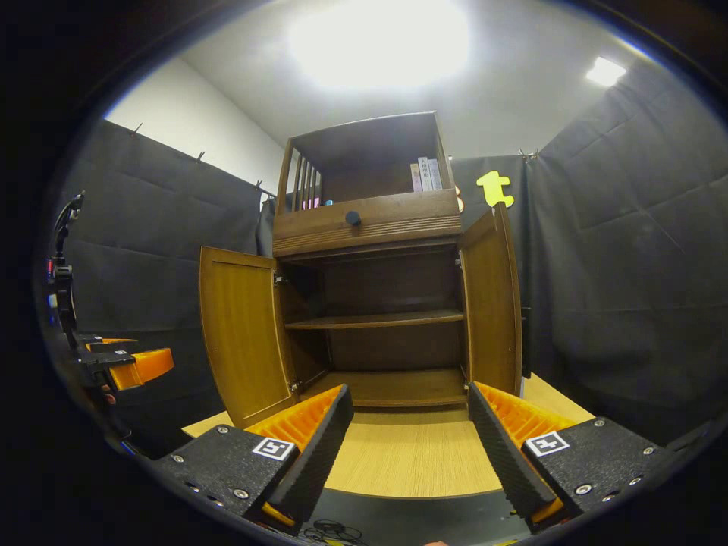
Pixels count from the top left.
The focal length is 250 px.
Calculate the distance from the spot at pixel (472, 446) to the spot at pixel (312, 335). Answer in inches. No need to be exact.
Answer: Approx. 27 in
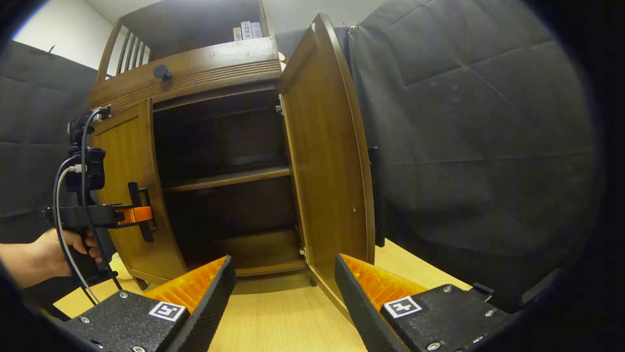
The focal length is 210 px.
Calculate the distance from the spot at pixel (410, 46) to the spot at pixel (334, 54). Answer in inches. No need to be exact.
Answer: Approx. 33 in
